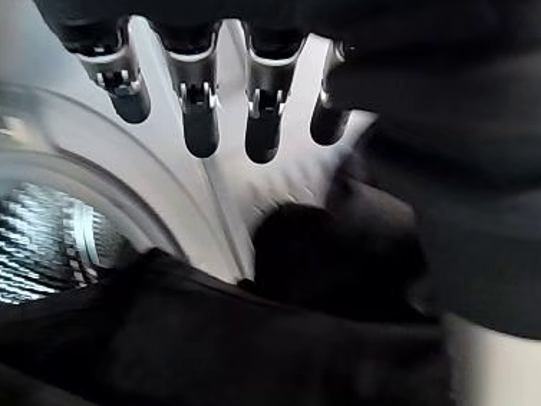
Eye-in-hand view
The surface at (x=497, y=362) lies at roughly 84 millimeters from the camera.
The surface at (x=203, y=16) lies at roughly 82 millimeters from the camera.
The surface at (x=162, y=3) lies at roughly 79 millimeters from the camera.
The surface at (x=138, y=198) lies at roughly 349 millimeters from the camera.
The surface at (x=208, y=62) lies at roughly 148 millimeters from the camera.
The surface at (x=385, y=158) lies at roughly 72 millimeters from the camera.
